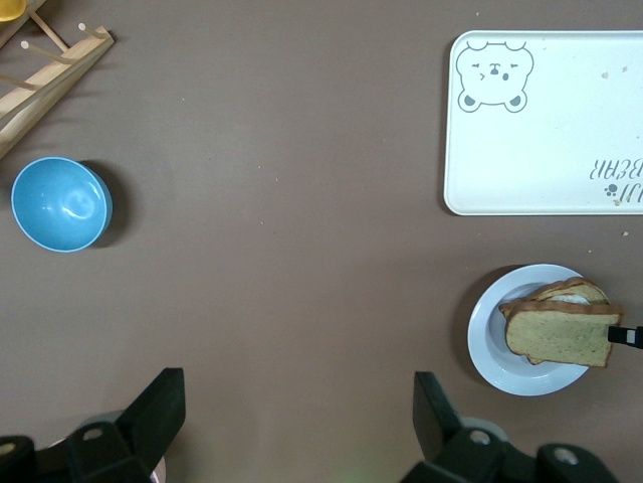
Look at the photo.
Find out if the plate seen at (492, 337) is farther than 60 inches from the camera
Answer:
No
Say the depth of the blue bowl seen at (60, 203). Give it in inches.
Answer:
23.0
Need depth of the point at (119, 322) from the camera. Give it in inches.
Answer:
24.7
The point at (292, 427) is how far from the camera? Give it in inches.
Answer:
26.2
